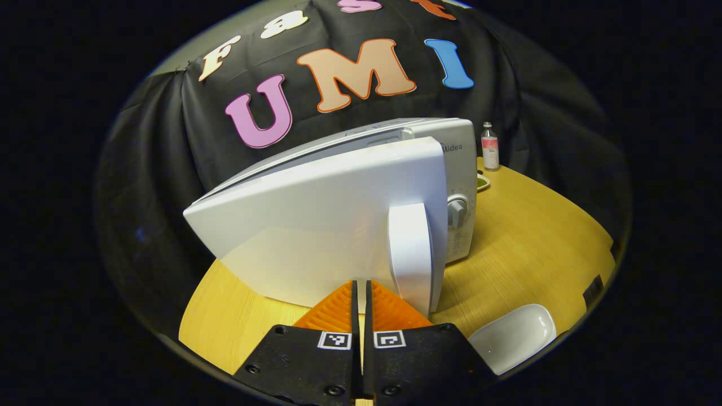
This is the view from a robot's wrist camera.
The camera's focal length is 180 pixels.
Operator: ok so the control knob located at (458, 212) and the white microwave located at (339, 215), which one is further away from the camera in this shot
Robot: The control knob
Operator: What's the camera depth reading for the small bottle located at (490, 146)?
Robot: 43.0 centimeters
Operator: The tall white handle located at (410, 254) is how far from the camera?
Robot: 9.5 centimeters
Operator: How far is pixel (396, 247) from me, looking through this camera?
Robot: 9.7 centimeters
